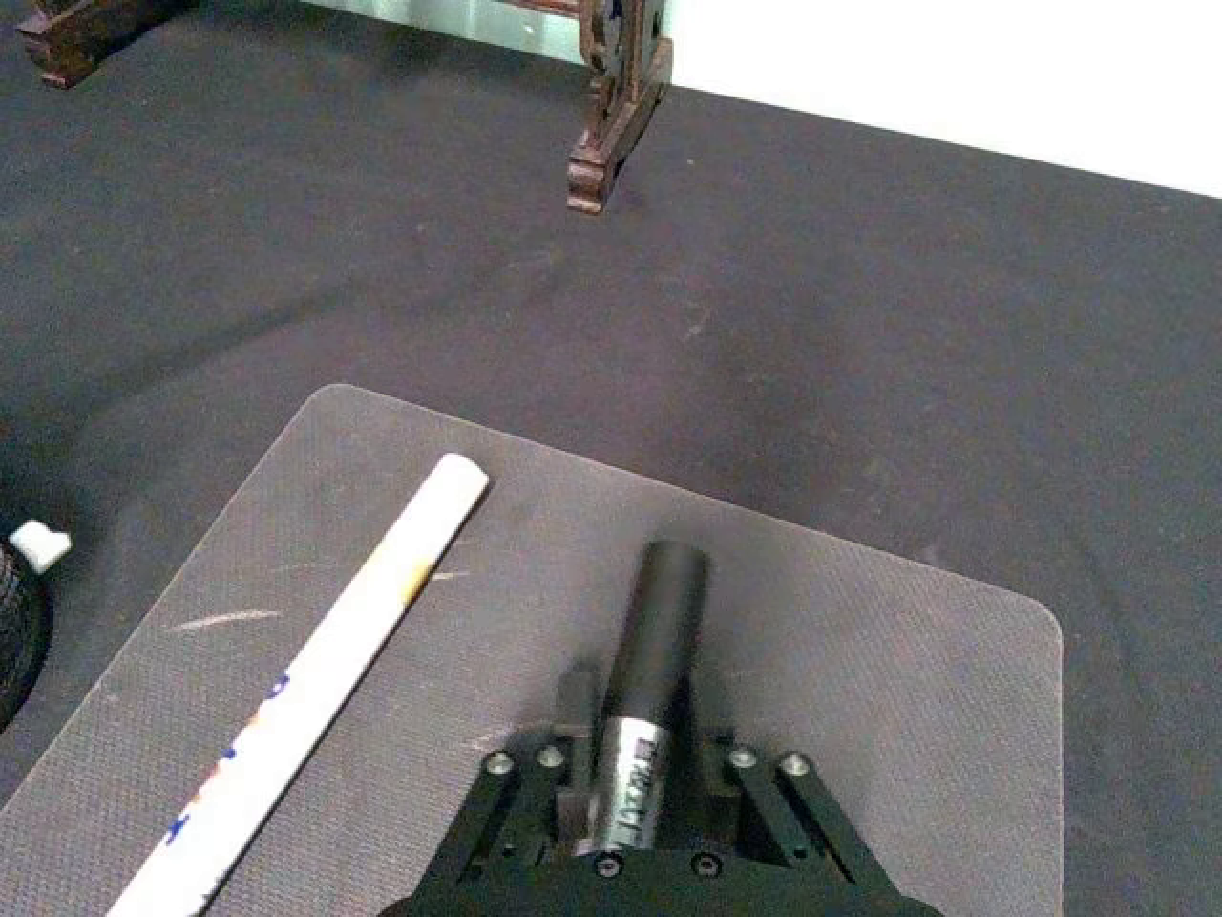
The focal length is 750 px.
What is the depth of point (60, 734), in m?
0.180
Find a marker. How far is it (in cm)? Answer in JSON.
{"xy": [184, 870], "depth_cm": 15.4}
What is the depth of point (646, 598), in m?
0.183
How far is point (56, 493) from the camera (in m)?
0.218
